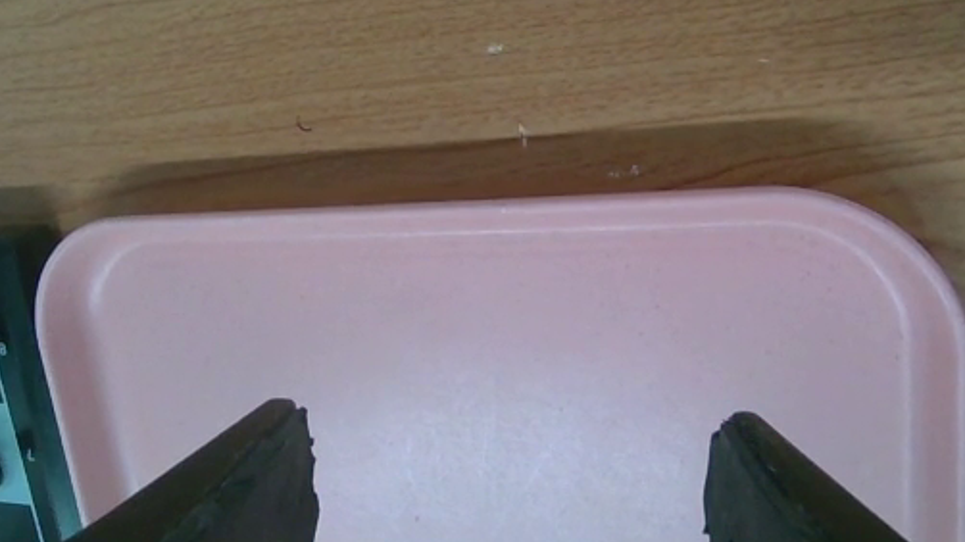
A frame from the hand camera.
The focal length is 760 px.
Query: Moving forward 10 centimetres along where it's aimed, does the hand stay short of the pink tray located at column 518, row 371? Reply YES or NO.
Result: NO.
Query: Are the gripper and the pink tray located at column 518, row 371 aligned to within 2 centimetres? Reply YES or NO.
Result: NO.
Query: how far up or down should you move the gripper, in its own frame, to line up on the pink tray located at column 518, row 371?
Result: 4.4 centimetres down.
